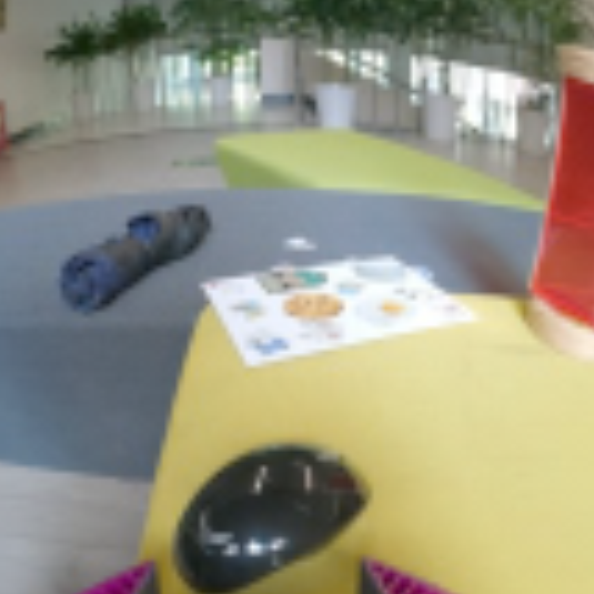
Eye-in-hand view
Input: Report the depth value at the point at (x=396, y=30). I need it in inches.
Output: 134.4 in
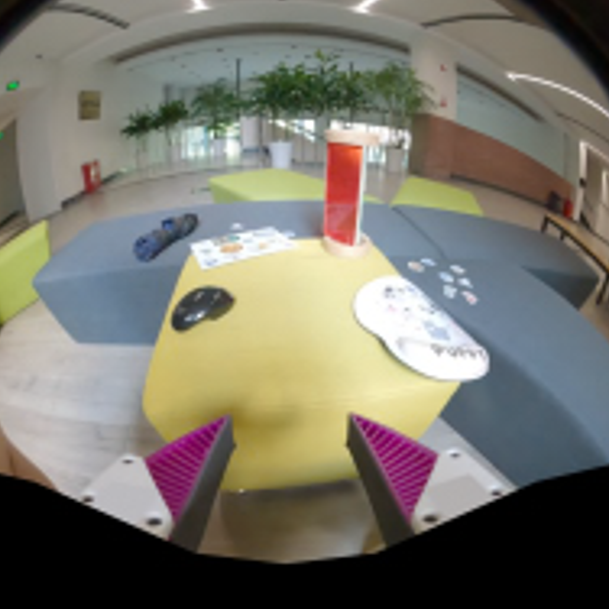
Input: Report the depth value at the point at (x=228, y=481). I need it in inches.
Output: 17.6 in
